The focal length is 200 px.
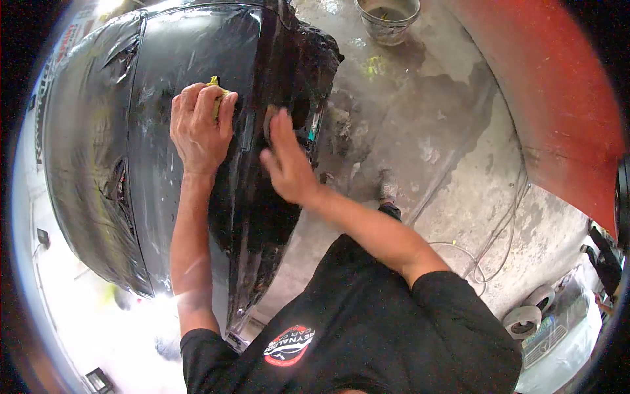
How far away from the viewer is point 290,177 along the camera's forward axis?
336mm

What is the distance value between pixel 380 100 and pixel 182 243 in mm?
1181

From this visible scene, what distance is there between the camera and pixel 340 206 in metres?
0.35

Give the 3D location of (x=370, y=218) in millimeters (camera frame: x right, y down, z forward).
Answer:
(72, 23, 339)

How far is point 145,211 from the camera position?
0.35m

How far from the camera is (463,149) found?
3.342ft

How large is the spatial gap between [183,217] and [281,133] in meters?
0.22

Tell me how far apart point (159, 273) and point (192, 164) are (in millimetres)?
491

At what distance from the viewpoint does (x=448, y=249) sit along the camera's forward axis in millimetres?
1365

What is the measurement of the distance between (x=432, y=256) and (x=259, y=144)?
336 millimetres

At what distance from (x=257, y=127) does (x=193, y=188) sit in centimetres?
13.5

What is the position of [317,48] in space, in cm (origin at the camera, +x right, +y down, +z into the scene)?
(-3.2, -48.7, 49.2)

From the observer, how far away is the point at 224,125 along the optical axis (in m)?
0.23

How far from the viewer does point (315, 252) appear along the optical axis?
157.0cm

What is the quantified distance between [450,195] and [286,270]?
1.58 m

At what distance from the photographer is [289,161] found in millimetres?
334

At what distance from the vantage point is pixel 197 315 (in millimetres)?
231

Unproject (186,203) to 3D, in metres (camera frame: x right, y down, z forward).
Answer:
(-0.208, -0.002, 0.244)
